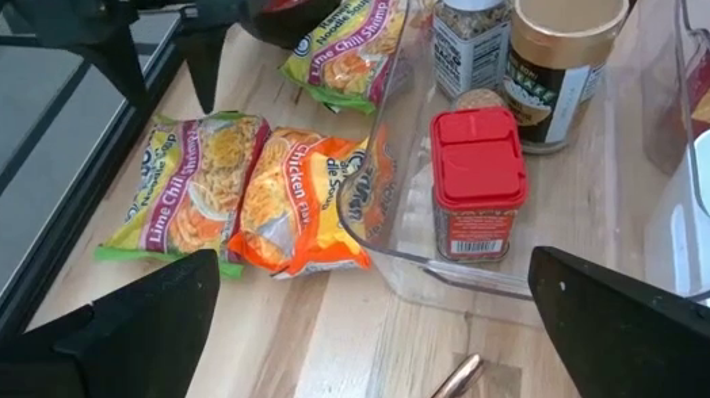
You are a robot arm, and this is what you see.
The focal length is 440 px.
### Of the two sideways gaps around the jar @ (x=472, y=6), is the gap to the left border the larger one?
Yes.

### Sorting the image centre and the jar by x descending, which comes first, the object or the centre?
The object.

